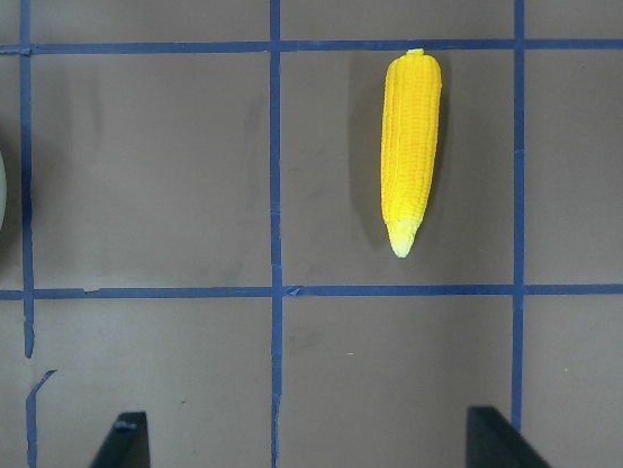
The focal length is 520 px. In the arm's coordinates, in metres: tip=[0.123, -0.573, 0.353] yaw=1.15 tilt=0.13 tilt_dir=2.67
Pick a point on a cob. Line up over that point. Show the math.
Cob: pixel (412, 101)
Going straight down, the gripper lands at: (279, 301)
Gap right in the picture ~ 0.120 m
Gap up in the picture ~ 0.178 m
Picture right, in the arm's axes = (cos(yaw), sin(yaw)) = (cos(1.15), sin(1.15)) = (0.408, 0.913)
Picture up, in the arm's axes = (-sin(yaw), cos(yaw)) = (-0.913, 0.408)
Move = gap right * picture right + gap up * picture up = 0.120 * (0.408, 0.913) + 0.178 * (-0.913, 0.408) = (-0.114, 0.182) m
New position = tip + move = (0.123, -0.573) + (-0.114, 0.182) = (0.009, -0.391) m
Distance to move = sqrt((-0.114)**2 + 0.182**2) = 0.215 m
Already lined up (within 0.02 m)? 0.215 >= 0.02, so no
